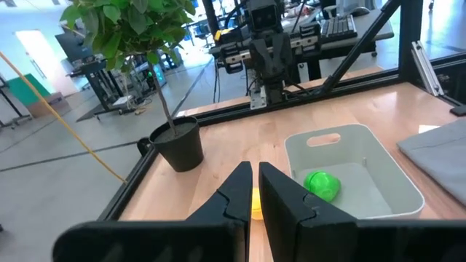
the depth at the black plant pot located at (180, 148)? I need it in meters.
about 0.520 meters
If the gripper moves 0.23 meters in the direction it points, is it still short of the container located at (342, 151), or not? (Y/N)
Y
Relative to where the hand is now, is the container located at (342, 151) left or right?
right
distance left right from fingers to the black plant pot? I need it in meters.
left 0.132 meters
